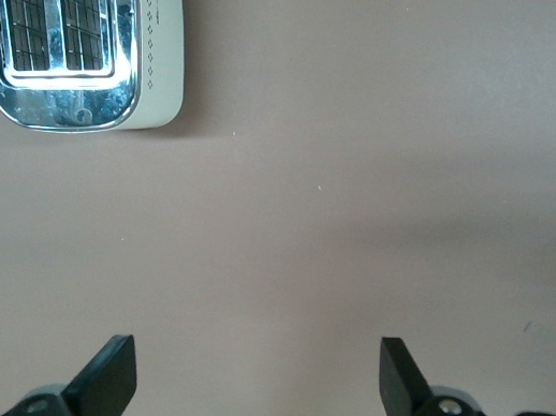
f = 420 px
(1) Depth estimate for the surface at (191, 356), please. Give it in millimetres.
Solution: 645 millimetres
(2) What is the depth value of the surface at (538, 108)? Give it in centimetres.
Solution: 54.8 centimetres
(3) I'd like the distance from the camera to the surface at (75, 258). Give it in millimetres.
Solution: 624 millimetres
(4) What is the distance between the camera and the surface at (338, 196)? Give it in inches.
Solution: 23.0 inches
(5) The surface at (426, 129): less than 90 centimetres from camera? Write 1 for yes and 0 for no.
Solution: 1
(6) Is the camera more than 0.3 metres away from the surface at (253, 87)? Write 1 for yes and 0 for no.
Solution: 1
